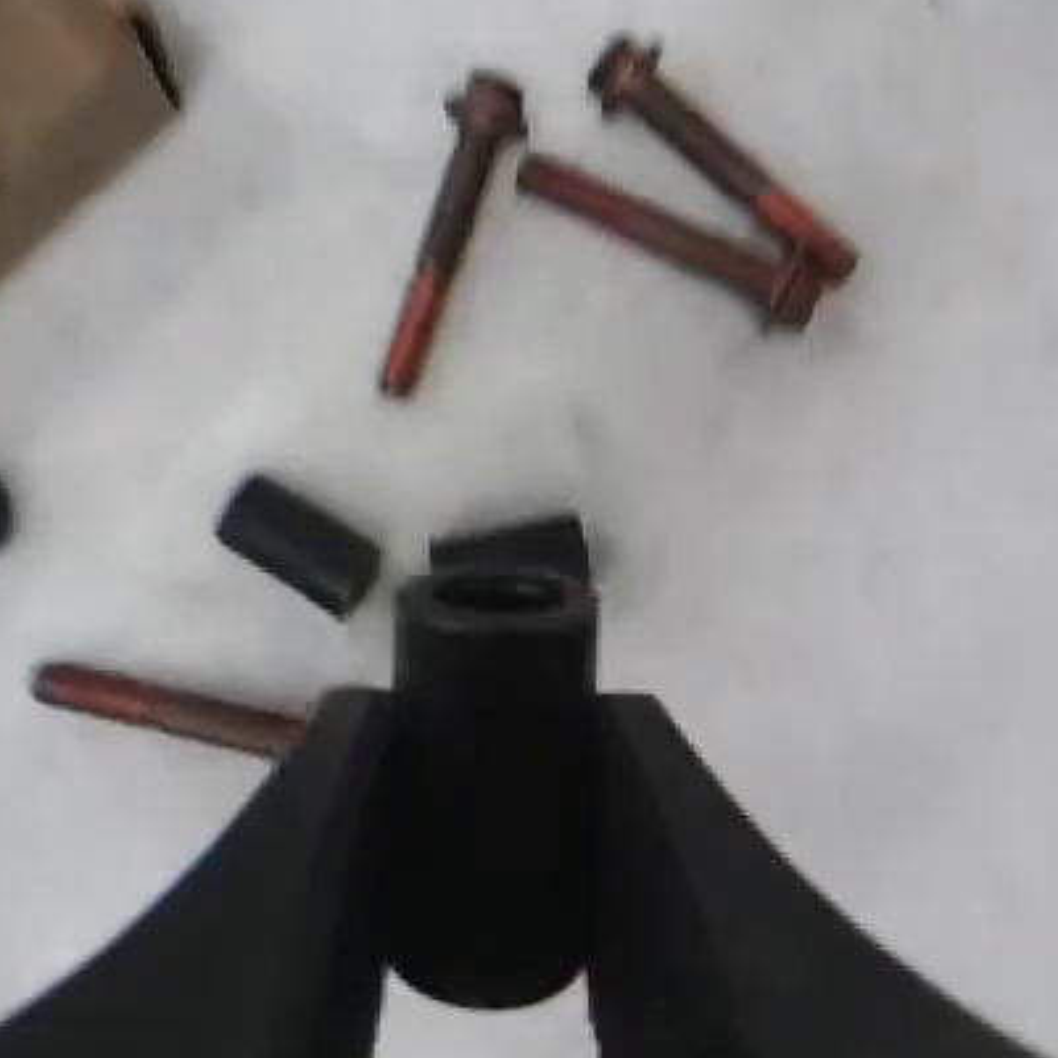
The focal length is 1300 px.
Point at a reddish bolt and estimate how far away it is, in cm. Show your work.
Pixel: (787, 291)
Edge pixels: (533, 155), (813, 303)
Size in pixels = sqrt((813 - 533)**2 + (303 - 155)**2) = 317 px
Real size ~ 7.3 cm
Distance from the camera = focal length * real size / size in pixels = 1300 * 7.3 / 317 = 29.9 cm
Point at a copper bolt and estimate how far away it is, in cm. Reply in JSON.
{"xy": [85, 689], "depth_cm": 28.7}
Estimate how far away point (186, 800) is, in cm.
29.0
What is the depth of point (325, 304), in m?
0.309
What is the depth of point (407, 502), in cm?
30.1
